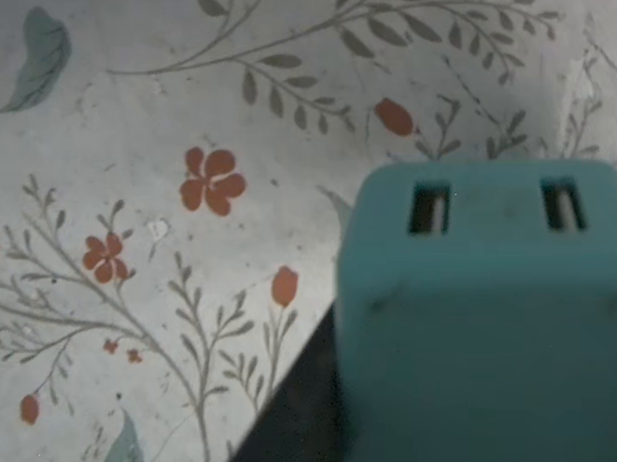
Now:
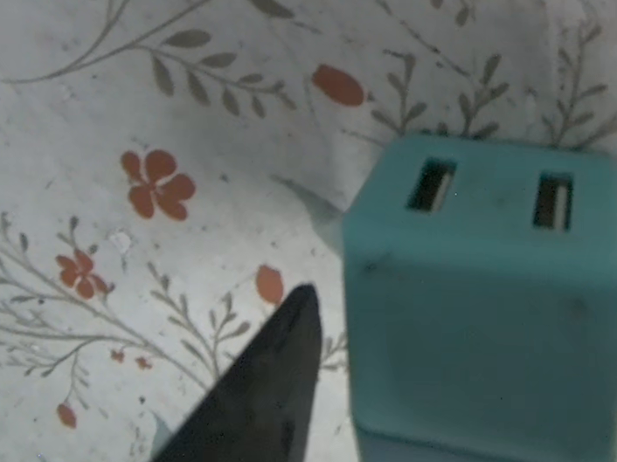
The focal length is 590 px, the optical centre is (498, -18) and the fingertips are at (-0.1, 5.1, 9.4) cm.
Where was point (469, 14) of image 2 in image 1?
[509, 77]
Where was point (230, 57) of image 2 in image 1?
[312, 80]
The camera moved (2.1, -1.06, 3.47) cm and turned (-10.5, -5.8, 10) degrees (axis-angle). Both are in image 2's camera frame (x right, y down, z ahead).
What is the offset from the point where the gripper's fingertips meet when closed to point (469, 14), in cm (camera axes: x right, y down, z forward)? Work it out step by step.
Same point in image 1: (509, 77)
Lens distortion: small
Corrected for the turn = (509, 77) rotated by (10.5, 5.8, -10) degrees = (575, -40)
Shift in x = 575 - 469 = 106 px
Pixels from centre = 575 - 498 = 77 px
Depth = (focal length * move right - pixels from centre * move ahead) / shift = (590 * 2.1 - 77 * 3.47) / 106 = (1239 - 267.19) / 106 = 971.81 / 106 = 9.2 cm
Right of the camera = (x - centre x) * depth / focal length = (469 - 498) * 9.2 / 590 = -0.5 cm
Down from the camera = (y - centre y) * depth / focal length = (14 - (-18)) * 9.2 / 590 = 0.5 cm
Offset = (right, down, depth) - fingertips = (-0.5, 0.5, 9.2) - (-0.1, 5.1, 9.4) = (-0.4, -4.6, -0.2) cm
Between the fingers? no
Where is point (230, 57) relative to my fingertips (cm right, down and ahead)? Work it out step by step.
Same point in image 1: (312, 80)
Lens distortion: small
Corrected for the turn = (312, 80) rotated by (10.5, 5.8, -10) degrees = (388, -5)
Shift in x = 388 - 230 = 158 px
Pixels from centre = 388 - 498 = -110 px
Depth = (focal length * move right - pixels from centre * move ahead) / shift = (590 * 2.1 - (-110) * 3.47) / 158 = (1239 - (-381.7)) / 158 = 1620.7 / 158 = 10.3 cm
Right of the camera = (x - centre x) * depth / focal length = (230 - 498) * 10.3 / 590 = -4.7 cm
Down from the camera = (y - centre y) * depth / focal length = (57 - (-18)) * 10.3 / 590 = 1.3 cm
Offset = (right, down, depth) - fingertips = (-4.7, 1.3, 10.3) - (-0.1, 5.1, 9.4) = (-4.6, -3.8, 0.9) cm
Between the fingers? no
